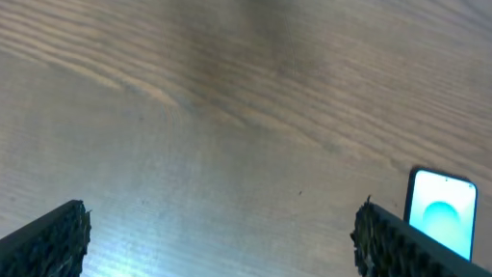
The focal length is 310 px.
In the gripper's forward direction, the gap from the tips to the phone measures 19.3cm.
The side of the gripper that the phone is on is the right.
